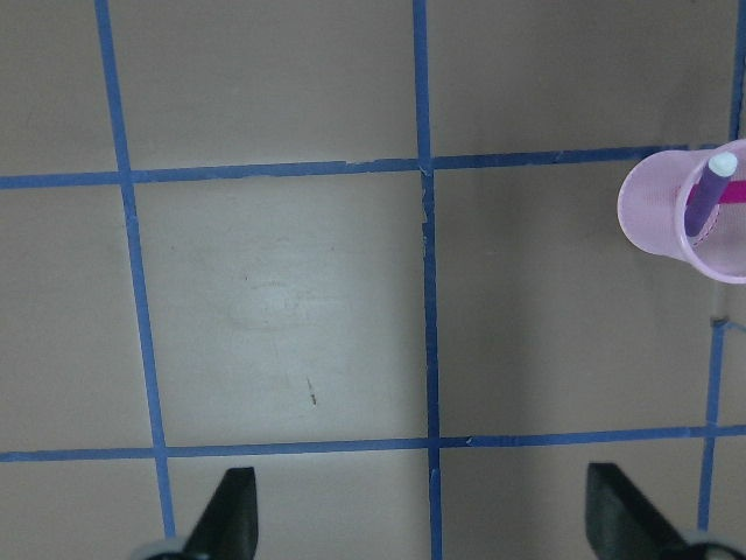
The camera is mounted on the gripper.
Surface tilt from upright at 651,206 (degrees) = 4
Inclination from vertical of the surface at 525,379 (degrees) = 90
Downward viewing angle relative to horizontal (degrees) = 79
